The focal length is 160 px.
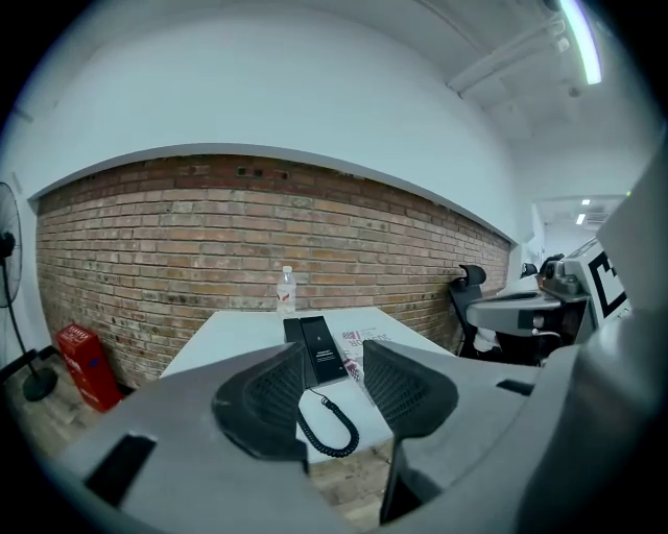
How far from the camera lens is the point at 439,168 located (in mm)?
774

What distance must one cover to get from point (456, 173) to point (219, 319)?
1581 mm

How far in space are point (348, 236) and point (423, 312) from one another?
77.5 centimetres

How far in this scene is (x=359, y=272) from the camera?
818mm

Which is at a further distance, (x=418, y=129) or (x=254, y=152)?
(x=418, y=129)

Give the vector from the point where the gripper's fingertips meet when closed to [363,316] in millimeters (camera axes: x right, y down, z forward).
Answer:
(126, 185, 618)

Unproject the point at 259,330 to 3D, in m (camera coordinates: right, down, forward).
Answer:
(-0.277, 0.231, 0.519)

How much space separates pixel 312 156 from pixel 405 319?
1.056m

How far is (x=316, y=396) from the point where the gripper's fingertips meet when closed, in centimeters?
27.8

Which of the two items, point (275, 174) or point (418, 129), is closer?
point (275, 174)

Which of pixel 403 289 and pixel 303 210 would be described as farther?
pixel 403 289

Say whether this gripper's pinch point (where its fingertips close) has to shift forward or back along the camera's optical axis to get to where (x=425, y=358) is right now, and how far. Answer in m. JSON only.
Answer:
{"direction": "back", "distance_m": 0.041}

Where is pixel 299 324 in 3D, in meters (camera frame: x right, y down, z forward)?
(-0.100, 0.159, 0.409)

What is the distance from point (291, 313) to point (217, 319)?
314 millimetres

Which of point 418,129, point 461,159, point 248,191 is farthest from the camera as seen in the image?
point 461,159

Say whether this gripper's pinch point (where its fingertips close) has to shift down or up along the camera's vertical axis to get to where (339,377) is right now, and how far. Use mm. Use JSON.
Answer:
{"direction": "down", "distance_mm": 197}

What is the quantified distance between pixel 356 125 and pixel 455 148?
2.761ft

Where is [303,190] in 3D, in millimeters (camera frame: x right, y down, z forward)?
(-151, -356, 685)

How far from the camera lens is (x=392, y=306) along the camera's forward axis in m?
0.917

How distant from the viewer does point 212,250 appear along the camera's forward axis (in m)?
0.586

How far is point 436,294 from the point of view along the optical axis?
3.446 feet

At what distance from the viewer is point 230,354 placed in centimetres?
36.2

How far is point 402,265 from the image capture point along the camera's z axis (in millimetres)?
909

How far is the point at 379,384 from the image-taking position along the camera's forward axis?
0.089 m

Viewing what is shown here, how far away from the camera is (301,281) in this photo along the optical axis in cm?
72.5

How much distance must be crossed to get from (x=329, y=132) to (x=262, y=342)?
2.766 feet

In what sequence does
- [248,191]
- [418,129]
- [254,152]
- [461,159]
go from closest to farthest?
1. [254,152]
2. [248,191]
3. [418,129]
4. [461,159]
